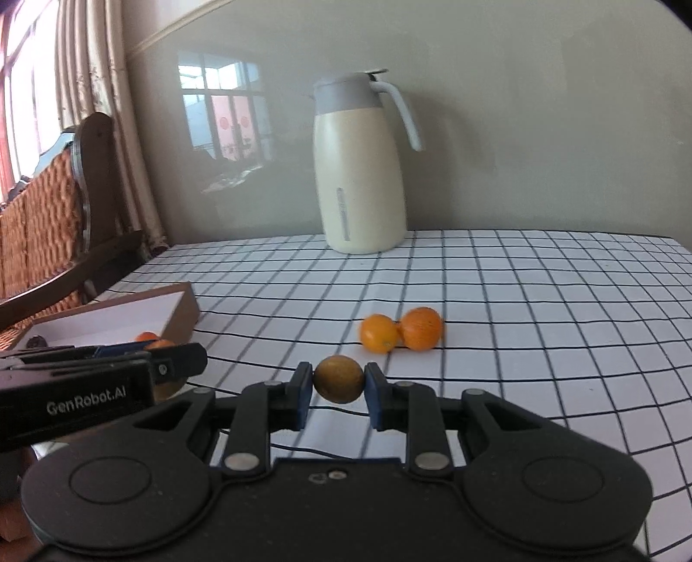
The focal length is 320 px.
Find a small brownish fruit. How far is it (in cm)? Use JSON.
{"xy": [338, 378], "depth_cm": 12.8}
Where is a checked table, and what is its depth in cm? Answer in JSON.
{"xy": [541, 311], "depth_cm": 29.2}
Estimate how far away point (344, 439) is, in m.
0.206
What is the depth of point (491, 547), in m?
0.033
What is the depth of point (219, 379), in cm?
27.9
